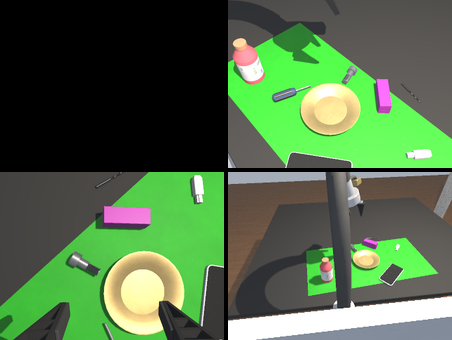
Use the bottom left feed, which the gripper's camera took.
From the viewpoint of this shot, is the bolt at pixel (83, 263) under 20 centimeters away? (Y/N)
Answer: N
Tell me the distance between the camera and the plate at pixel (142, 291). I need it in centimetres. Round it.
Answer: around 38 centimeters
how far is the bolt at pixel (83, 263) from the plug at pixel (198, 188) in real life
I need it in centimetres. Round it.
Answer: around 27 centimeters
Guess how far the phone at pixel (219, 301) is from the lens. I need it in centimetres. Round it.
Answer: around 39 centimeters
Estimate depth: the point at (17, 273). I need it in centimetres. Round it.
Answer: around 36 centimeters
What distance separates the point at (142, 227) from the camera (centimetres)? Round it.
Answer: around 38 centimeters
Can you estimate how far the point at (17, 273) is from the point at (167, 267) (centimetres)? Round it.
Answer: around 27 centimeters
